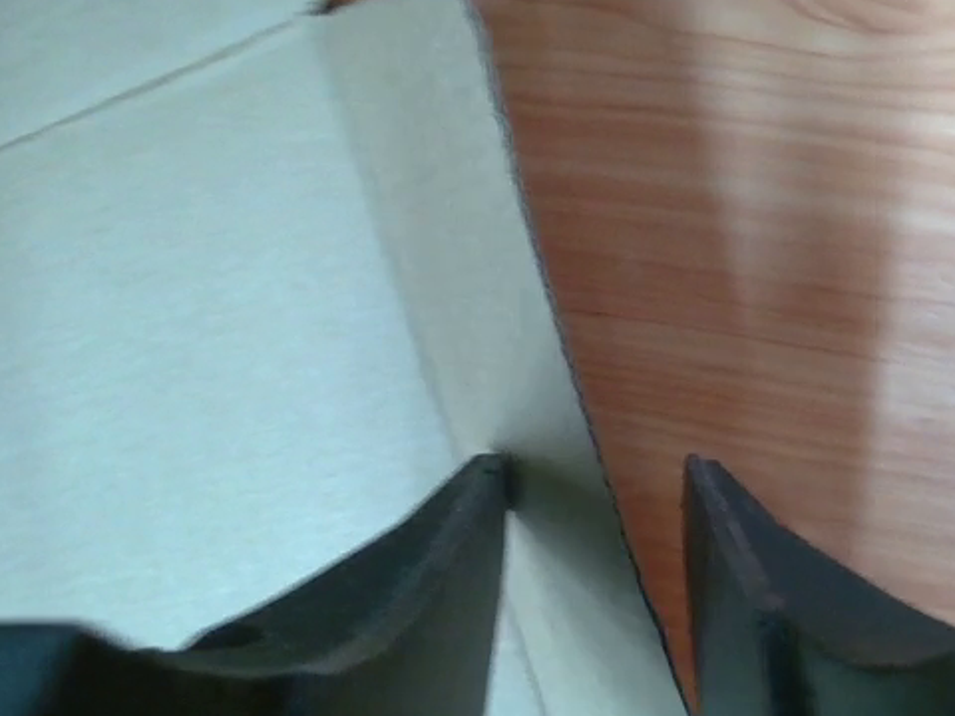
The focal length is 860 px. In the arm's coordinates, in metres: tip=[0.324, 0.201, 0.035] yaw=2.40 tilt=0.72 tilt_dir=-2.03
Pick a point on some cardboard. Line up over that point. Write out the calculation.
Cardboard: pixel (156, 309)
Spot straight below the gripper: (584, 459)
Error right in the image ≈ -0.099 m
Error up in the image ≈ 0.027 m
Image right, in the arm's axes = (cos(yaw), sin(yaw)) = (cos(2.40), sin(2.40)) = (-0.737, 0.675)
Image up, in the arm's axes = (-sin(yaw), cos(yaw)) = (-0.675, -0.737)
Move = error right × image right + error up × image up = -0.099 × (-0.737, 0.675) + 0.027 × (-0.675, -0.737) = (0.055, -0.087) m
Target = tip + move = (0.324, 0.201) + (0.055, -0.087) = (0.379, 0.114) m
Length of the move = √(0.055² + (-0.087)²) = 0.103 m
Lined up before moving (within 0.02 m)? 0.103 ≥ 0.02, so no
